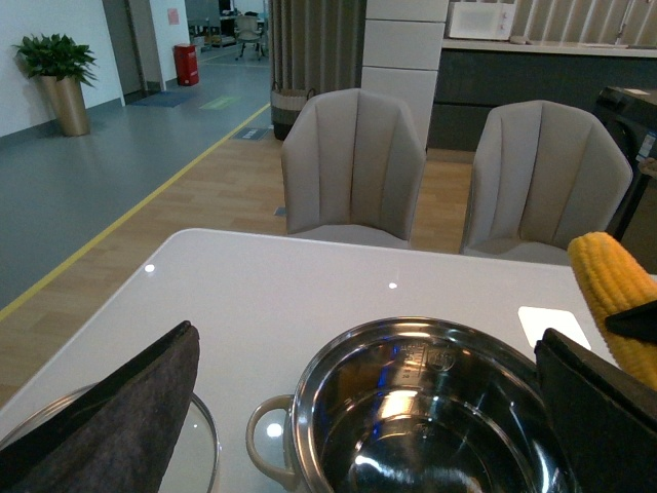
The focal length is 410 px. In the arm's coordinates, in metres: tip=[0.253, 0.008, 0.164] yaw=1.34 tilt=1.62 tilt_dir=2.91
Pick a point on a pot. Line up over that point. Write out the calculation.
Pot: pixel (307, 410)
Where the gripper would land: below the picture
Error right in the picture ≈ -0.018 m
Error up in the picture ≈ 0.160 m
Picture right, in the arm's axes = (cos(yaw), sin(yaw)) = (cos(1.34), sin(1.34)) = (0.229, 0.973)
Picture up, in the arm's axes = (-sin(yaw), cos(yaw)) = (-0.973, 0.229)
Move = error right × picture right + error up × picture up = -0.018 × (0.229, 0.973) + 0.160 × (-0.973, 0.229) = (-0.160, 0.019) m
Target = tip + move = (0.253, 0.008) + (-0.160, 0.019) = (0.093, 0.027) m
Distance to move = √((-0.160)² + 0.019²) = 0.161 m
Lined up to begin with (within 0.02 m)? 0.161 ≥ 0.02, so no
